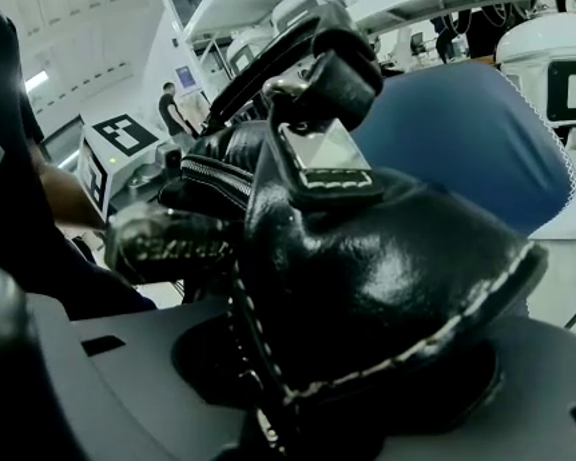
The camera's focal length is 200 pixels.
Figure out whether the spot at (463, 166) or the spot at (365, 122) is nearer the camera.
The spot at (463, 166)
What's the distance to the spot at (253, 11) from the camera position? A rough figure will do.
79 cm
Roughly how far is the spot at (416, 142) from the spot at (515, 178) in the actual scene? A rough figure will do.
18 cm
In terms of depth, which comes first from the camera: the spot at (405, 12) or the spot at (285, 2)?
The spot at (405, 12)
